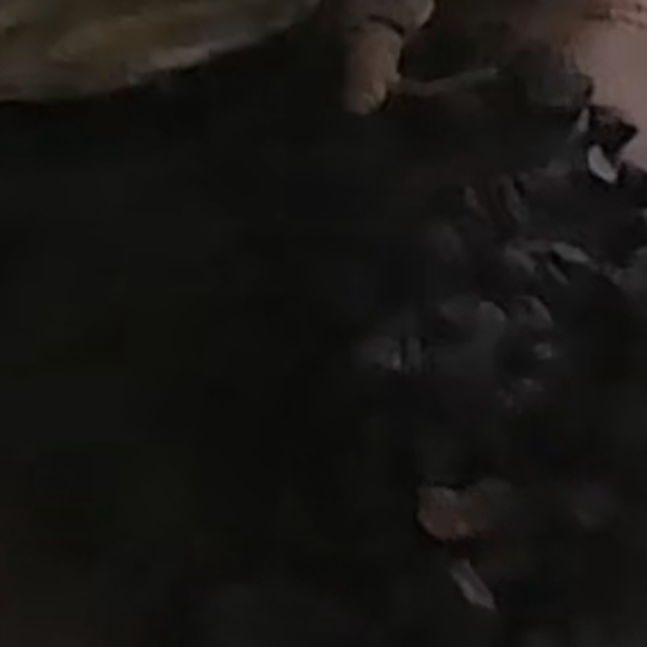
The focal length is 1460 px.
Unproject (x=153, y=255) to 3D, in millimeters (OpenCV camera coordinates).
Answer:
(-194, -79, 1705)

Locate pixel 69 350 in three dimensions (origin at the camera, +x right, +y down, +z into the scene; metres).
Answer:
(-0.283, 0.029, 1.681)

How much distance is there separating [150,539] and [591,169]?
684 millimetres

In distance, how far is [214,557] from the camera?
157.1 cm

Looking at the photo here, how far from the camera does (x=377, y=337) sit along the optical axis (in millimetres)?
1577

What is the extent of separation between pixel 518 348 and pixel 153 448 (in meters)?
0.41

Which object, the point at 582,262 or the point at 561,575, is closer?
the point at 561,575

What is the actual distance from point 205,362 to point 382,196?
0.28m

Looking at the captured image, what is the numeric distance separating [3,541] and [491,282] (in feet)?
1.94

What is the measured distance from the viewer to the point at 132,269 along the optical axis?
1.70 m

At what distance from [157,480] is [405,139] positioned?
496 millimetres

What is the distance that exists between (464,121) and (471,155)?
0.185 ft

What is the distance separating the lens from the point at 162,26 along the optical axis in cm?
189.2

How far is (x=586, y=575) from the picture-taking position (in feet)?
4.94

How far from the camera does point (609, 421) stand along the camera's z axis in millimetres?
1581

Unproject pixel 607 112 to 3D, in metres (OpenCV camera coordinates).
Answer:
(0.364, -0.271, 1.841)

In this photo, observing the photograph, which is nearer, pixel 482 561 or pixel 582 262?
pixel 482 561

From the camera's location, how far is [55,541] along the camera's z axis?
5.250ft

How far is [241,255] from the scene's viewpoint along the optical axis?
5.629 feet

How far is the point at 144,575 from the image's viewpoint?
1.57 metres

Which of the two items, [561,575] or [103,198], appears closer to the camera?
[561,575]
